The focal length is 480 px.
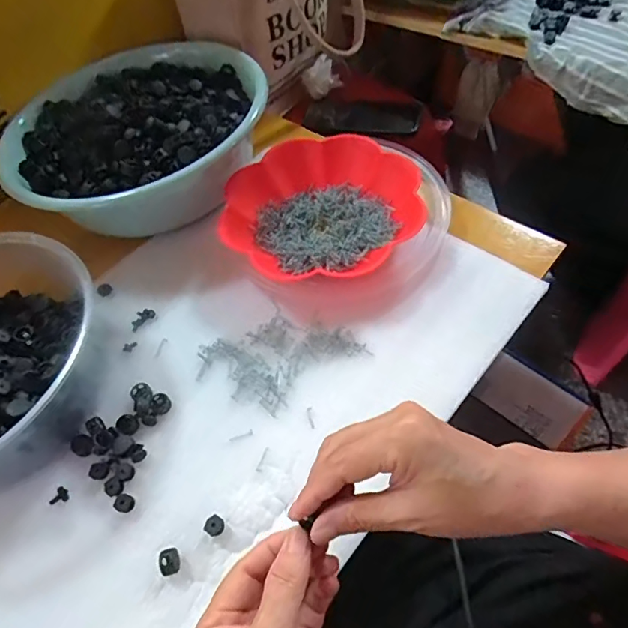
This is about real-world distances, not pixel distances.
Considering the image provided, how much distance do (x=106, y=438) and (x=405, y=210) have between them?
352 millimetres

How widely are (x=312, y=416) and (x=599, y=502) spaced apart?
0.217 m

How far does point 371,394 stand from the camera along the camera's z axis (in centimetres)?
42.2

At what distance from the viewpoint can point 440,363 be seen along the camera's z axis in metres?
0.431

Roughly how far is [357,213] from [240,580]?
36.4 centimetres

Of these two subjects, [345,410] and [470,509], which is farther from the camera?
[345,410]

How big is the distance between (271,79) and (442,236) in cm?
39.2

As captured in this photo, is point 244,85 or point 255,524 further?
point 244,85

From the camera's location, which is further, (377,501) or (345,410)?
(345,410)

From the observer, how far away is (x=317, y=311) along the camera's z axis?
470mm

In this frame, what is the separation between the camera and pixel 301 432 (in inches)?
16.11

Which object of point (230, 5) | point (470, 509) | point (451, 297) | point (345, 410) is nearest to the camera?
point (470, 509)

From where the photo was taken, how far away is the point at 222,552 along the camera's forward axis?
0.369 meters

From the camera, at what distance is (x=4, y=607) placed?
0.360 m

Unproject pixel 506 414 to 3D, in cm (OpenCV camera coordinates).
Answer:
(28.5, 14.9, 71.5)

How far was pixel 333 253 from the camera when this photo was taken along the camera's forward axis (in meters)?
0.486

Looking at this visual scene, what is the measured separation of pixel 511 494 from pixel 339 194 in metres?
0.366

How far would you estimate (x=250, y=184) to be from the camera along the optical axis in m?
0.536

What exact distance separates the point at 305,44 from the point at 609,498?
645 millimetres

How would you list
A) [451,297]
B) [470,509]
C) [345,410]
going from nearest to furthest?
[470,509] → [345,410] → [451,297]

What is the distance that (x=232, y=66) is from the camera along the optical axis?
23.28 inches

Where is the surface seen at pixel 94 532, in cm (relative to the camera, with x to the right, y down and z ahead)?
(-17.5, 17.4, 38.5)

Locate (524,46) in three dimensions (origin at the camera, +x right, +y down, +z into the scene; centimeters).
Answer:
(25.5, -32.4, 58.4)
